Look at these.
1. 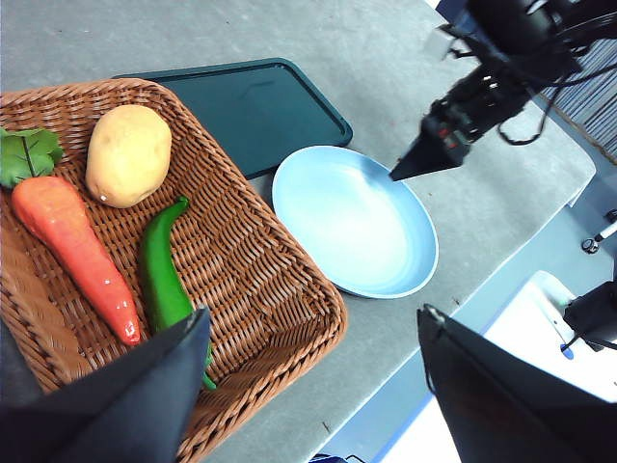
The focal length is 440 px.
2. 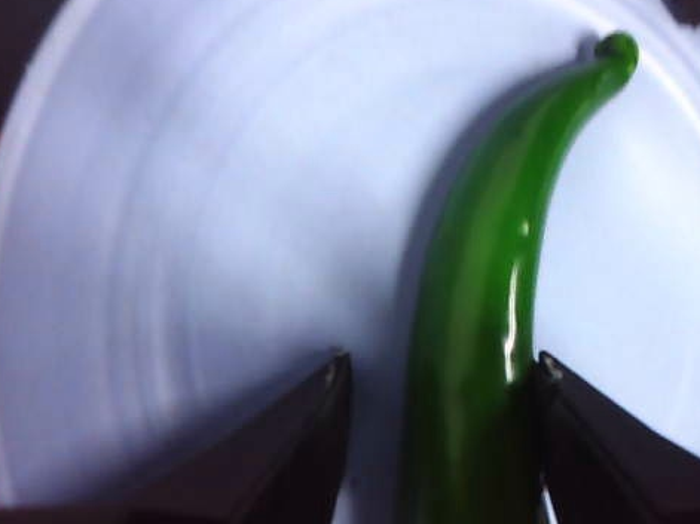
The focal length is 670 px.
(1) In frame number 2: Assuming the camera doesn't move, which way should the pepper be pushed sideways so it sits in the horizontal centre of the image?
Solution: left
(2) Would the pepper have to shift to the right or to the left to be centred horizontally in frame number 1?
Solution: right
